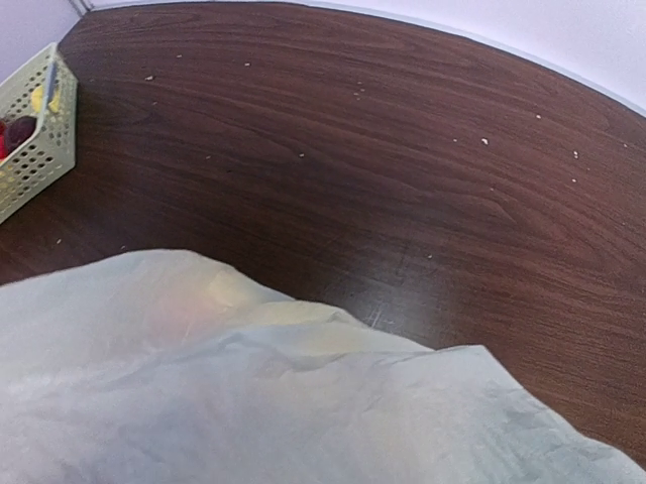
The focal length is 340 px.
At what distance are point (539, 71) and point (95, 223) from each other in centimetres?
55.4

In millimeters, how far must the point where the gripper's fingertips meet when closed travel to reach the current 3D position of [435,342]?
184

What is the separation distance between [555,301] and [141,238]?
39.1cm

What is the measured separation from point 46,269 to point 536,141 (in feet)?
1.836

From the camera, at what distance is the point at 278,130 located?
0.327 meters

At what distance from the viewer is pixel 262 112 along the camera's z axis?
0.336 metres

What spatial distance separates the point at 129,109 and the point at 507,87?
45.8cm

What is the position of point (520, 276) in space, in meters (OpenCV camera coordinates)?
(0.166, 0.032, 0.264)

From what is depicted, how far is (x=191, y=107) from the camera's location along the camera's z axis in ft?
1.145

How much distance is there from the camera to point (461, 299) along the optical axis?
0.861ft

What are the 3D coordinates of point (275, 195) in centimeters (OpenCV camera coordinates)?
(-4.8, -4.0, 30.4)

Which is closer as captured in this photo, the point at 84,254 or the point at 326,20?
the point at 84,254

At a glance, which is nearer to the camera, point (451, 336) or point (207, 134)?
point (451, 336)

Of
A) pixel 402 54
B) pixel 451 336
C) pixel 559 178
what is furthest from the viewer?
pixel 402 54

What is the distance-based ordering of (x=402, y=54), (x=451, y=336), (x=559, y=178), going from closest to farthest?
(x=451, y=336) → (x=559, y=178) → (x=402, y=54)

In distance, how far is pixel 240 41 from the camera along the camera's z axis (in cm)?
38.0

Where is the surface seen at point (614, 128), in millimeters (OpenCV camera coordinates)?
(356, -139, 306)

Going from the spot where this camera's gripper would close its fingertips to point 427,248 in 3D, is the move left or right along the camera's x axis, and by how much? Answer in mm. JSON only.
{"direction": "right", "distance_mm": 81}

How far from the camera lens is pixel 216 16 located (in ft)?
1.336

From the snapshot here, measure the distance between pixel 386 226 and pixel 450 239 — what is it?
57 mm

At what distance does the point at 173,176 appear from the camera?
1.053 feet

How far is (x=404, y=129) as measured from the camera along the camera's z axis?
31.7cm

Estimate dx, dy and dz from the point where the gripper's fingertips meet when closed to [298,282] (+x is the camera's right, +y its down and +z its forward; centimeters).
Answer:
(-2.6, -2.0, 18.6)

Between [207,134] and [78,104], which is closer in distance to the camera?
[207,134]

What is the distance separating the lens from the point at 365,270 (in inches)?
10.88

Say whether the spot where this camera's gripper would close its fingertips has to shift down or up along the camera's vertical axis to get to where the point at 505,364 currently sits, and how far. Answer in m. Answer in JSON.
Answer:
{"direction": "down", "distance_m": 0.047}

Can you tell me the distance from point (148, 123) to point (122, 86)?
0.352 ft
